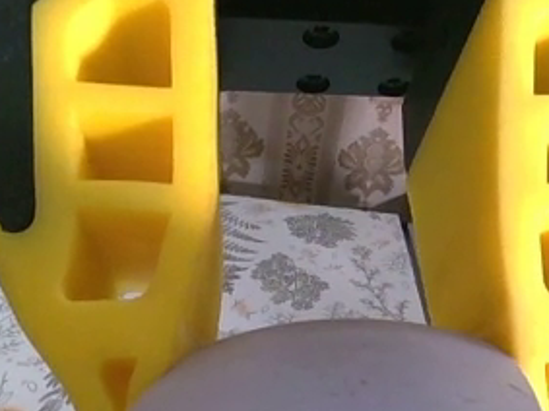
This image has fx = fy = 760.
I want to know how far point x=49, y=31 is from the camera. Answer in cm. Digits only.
9
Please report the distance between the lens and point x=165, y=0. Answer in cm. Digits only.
9
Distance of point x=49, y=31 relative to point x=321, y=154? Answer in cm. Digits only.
65
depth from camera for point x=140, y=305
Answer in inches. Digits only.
3
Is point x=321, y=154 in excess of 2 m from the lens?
no
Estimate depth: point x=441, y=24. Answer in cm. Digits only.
12
